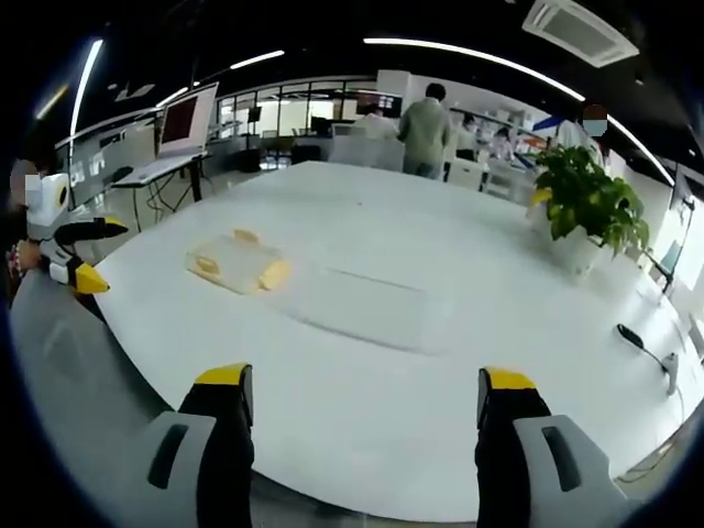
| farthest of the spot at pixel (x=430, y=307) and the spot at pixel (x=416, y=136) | the spot at pixel (x=416, y=136) |
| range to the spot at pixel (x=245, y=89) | 374 centimeters |
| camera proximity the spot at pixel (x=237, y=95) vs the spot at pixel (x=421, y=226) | the spot at pixel (x=421, y=226) |
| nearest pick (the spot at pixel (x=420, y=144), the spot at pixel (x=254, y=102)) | the spot at pixel (x=420, y=144) |
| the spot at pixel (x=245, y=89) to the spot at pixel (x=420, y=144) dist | 462 centimeters |
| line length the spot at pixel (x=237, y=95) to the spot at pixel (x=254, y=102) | 63 centimeters |
